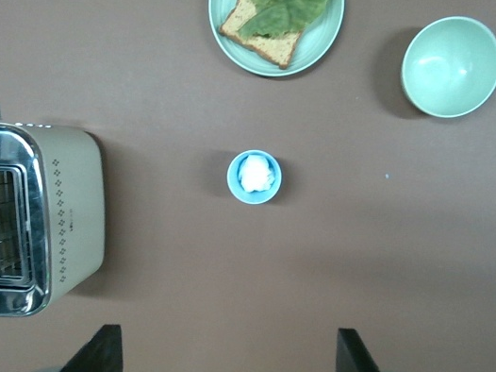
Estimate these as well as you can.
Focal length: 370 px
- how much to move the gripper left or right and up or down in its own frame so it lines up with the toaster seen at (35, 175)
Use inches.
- Shift 10.1 in left and 3.1 in up.
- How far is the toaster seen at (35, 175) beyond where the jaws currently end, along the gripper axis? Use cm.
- Roughly 29.0 cm.
